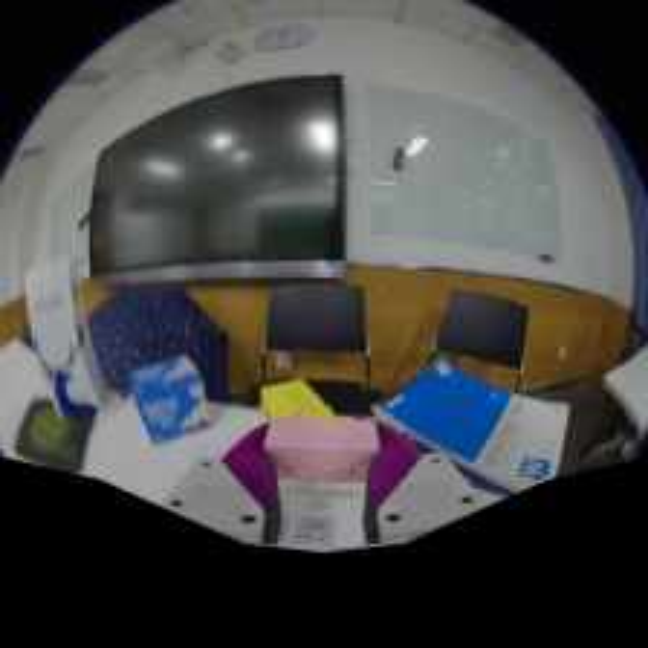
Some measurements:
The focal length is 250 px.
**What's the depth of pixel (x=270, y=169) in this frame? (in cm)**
Approximately 104.7 centimetres

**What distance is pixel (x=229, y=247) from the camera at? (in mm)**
Approximately 1194 millimetres

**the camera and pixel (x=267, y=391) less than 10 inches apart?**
Nope

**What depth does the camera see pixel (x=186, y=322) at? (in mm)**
Approximately 1050 millimetres

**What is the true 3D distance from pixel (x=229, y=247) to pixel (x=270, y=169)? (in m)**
Approximately 0.447 metres

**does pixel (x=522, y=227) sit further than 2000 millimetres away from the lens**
Nope

